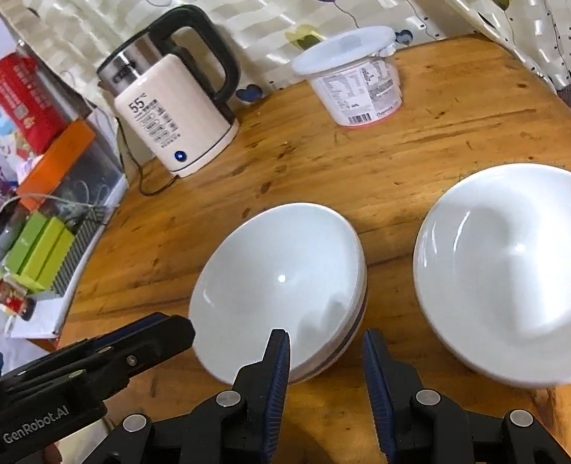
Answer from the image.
From the viewpoint of this photo, the point at 398,320 is 0.177 m away.
From the viewpoint of this photo, the point at 93,173 is 0.713 m away.
From the viewpoint of this photo, the point at 303,144 is 0.366 m away.
From the viewpoint of this photo, the point at 280,129 is 0.427 m away.
